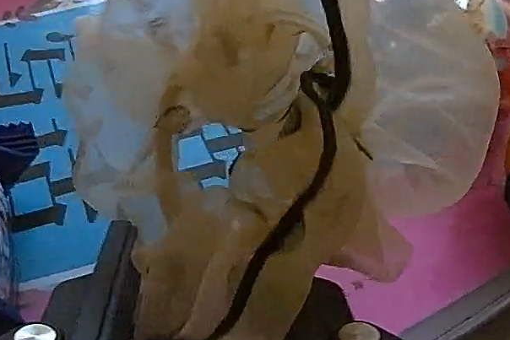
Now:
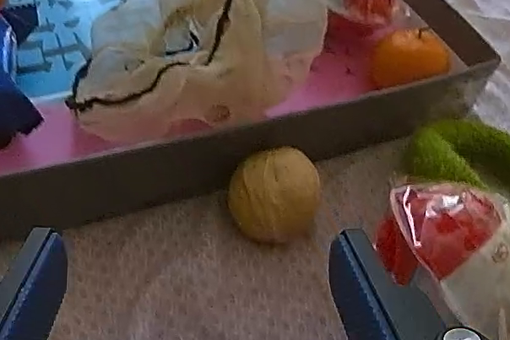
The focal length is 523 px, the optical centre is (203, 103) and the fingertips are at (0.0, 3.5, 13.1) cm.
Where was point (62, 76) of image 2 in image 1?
[84, 236]
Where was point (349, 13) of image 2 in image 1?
[495, 101]
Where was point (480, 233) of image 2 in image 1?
out of view
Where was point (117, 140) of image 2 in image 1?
out of view
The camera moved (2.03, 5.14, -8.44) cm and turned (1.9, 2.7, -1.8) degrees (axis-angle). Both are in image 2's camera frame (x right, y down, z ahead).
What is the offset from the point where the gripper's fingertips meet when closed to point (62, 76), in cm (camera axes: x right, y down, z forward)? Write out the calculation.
Same point in image 1: (84, 236)
Lens distortion: small
Corrected for the turn = (84, 236) rotated by (-1.9, -2.7, 1.8) degrees = (52, 252)
Disparity in y = 252 − 76 = 176 px
Pixels from centre = 252 − 103 = 149 px
Depth = (focal length × move down − pixels from centre × move ahead) / disparity = (523 × 5.14 − 149 × (-8.44)) / 176 = (2688.22 − (-1257.56)) / 176 = 3945.78 / 176 = 22.4 cm
Right of the camera ≈ -6.2 cm
Down from the camera ≈ -1.2 cm
From the fingertips = (right, down, depth) − fingertips = (-6.2, -1.2, 22.4) − (0.0, 3.5, 13.1) = (-6.2, -4.7, 9.3) cm
Between the fingers? no
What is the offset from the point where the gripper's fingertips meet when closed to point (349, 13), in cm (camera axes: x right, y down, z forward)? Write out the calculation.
Same point in image 1: (495, 101)
Lens distortion: too large to triangulate
Depth by eye ≈ 24.0 cm
Right of the camera ≈ 7.0 cm
Down from the camera ≈ -4.3 cm
From the fingertips = (right, down, depth) − fingertips = (7.0, -4.3, 24.0) − (0.0, 3.5, 13.1) = (7.0, -7.8, 10.9) cm
Between the fingers? no
